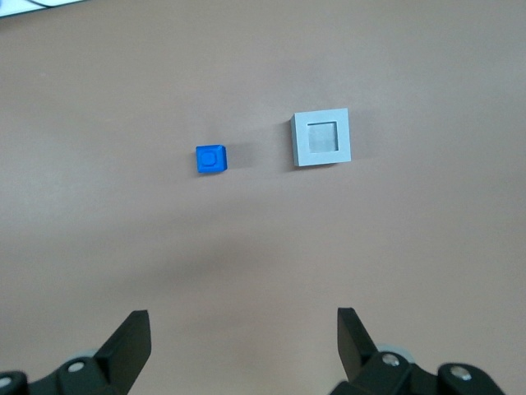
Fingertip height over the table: 475 millimetres
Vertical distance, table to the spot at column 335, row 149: 73 millimetres
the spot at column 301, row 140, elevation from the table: 75 millimetres
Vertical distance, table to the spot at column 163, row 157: 0 millimetres
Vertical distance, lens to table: 623 millimetres
